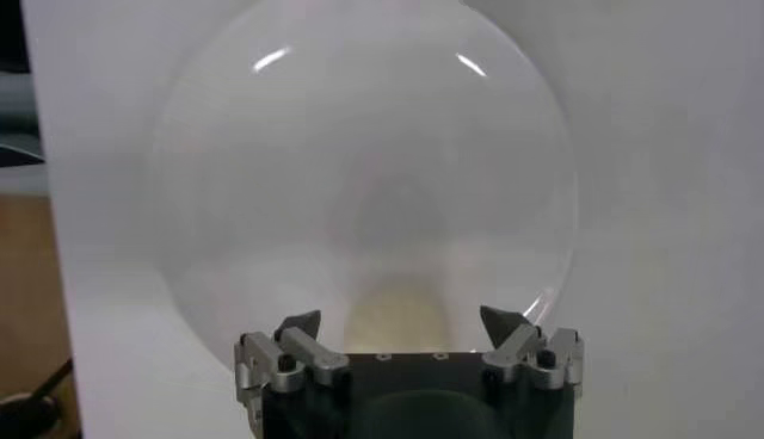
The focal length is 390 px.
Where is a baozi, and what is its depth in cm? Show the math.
Location: (400, 298)
Edges: (347, 319), (448, 319)
Size in the image = 448 - 347 = 101 px
Physical size ≈ 8.0 cm
Distance = focal length * physical size / size in the image = 390 * 8.0 / 101 = 30.9 cm
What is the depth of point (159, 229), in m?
0.276
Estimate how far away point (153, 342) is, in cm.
29.7
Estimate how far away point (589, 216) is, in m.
0.324
